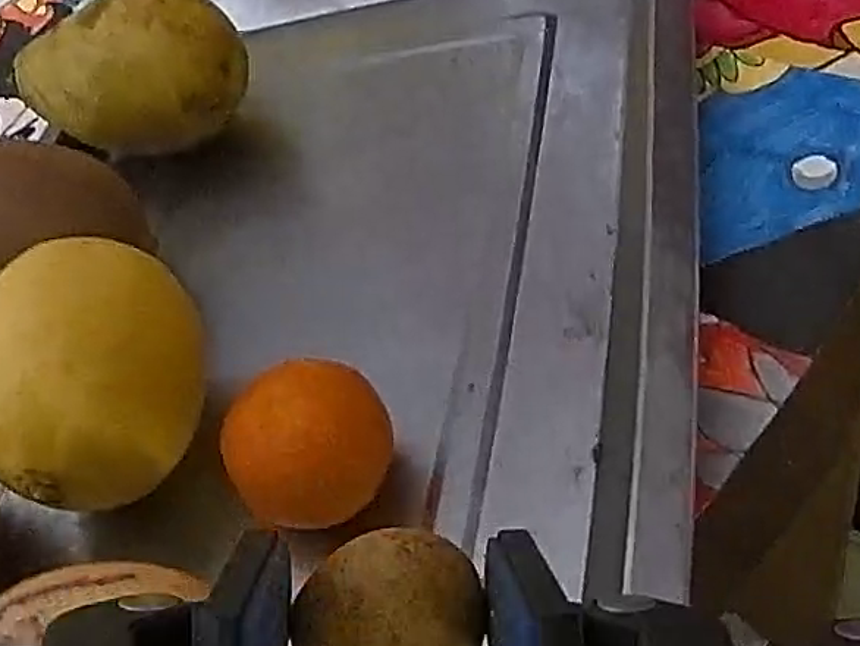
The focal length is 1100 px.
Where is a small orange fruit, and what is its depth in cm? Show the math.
Pixel: (305, 441)
Edge pixels: (236, 495), (380, 395)
Apparent size = √((380 - 236)² + (495 - 395)²) = 175 px
Physical size ≈ 3.4 cm
Depth = focal length × physical size / apparent size = 1100 × 3.4 / 175 = 21.4 cm
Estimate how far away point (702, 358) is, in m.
0.21
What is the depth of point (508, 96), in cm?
29.7
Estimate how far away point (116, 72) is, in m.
0.30
